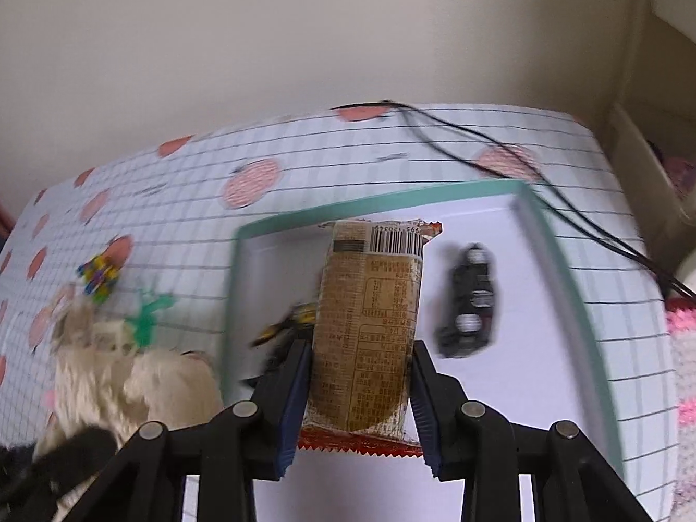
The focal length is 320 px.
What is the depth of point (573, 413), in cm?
15.2
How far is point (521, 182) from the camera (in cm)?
21.9
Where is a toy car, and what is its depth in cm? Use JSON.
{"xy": [469, 310], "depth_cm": 17.3}
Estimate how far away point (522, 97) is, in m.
0.349
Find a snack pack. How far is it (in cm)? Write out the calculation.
Position in the image: (367, 330)
Edge pixels: (316, 319), (414, 331)
Span in the image = √((414 − 316)² + (331 − 319)²) = 99 px
Real span ≈ 3.6 cm
Distance from the camera = focal length × real span / span in the image = 320 × 3.6 / 99 = 11.6 cm
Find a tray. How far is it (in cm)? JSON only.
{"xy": [558, 257], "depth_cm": 18.6}
